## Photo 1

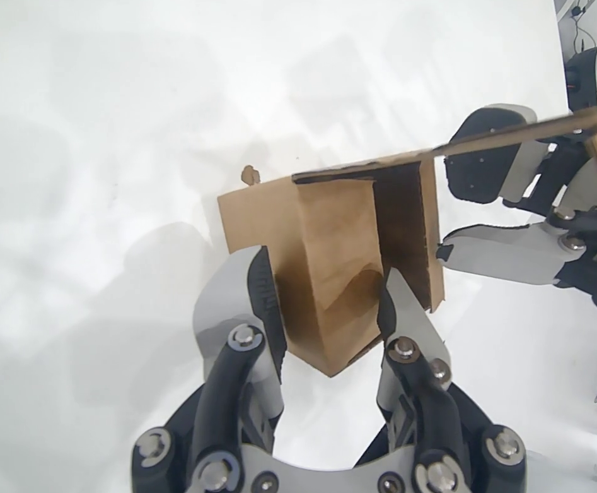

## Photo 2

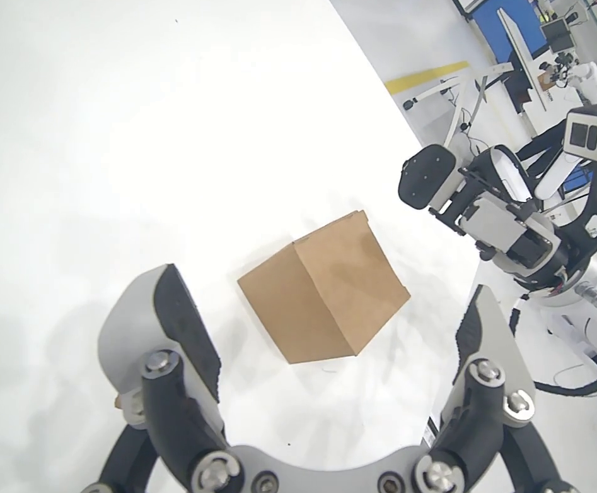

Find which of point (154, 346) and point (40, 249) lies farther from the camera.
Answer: point (40, 249)
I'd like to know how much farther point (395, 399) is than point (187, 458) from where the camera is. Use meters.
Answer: roughly 0.232m
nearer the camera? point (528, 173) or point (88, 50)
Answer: point (88, 50)
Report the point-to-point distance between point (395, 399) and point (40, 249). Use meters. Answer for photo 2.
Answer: roughly 0.313m
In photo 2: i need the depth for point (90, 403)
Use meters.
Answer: roughly 0.163m
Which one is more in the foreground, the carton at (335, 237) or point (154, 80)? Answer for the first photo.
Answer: the carton at (335, 237)
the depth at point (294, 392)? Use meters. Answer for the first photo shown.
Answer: roughly 0.202m
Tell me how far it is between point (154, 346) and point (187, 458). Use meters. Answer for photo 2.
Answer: roughly 0.032m
